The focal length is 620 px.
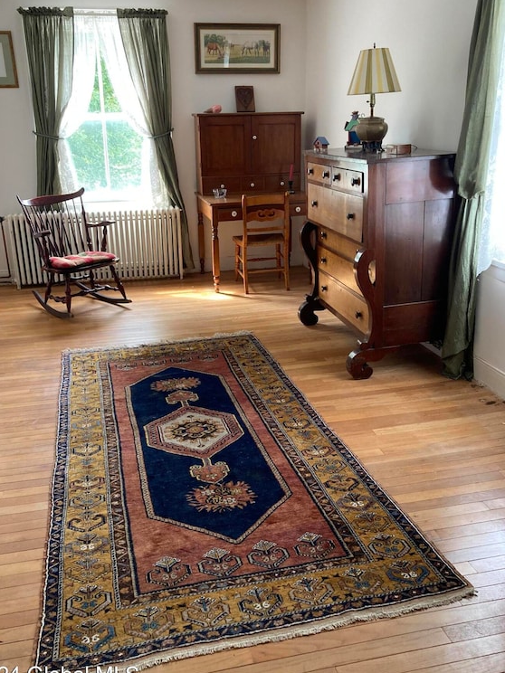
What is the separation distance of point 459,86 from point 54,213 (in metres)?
3.61

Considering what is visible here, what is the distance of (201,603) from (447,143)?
115 inches

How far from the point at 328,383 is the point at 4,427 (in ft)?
5.81

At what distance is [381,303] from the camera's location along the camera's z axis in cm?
353

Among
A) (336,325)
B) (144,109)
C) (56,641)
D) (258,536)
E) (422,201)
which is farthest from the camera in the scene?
(144,109)

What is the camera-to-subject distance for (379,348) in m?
3.61

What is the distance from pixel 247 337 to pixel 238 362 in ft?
1.48

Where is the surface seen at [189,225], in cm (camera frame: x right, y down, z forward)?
(-62, -109, 609)

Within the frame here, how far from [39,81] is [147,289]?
2.01m

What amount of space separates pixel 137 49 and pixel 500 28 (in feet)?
11.4

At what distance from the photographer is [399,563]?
2.12 m

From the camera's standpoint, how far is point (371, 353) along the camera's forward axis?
3604mm

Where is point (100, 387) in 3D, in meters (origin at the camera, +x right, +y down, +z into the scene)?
(-0.87, 0.29, 3.57)

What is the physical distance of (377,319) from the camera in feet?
11.7

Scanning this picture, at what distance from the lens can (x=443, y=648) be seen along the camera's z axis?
1807mm

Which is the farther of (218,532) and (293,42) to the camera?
(293,42)

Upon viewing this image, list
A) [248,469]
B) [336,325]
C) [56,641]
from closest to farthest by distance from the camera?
[56,641], [248,469], [336,325]

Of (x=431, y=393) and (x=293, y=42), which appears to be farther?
(x=293, y=42)

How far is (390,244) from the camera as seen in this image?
346 centimetres

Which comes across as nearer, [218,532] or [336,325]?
[218,532]

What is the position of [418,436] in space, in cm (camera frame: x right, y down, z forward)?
(79, 48, 298)

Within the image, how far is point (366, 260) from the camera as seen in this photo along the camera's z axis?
3.44 meters

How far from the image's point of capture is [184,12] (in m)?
5.50
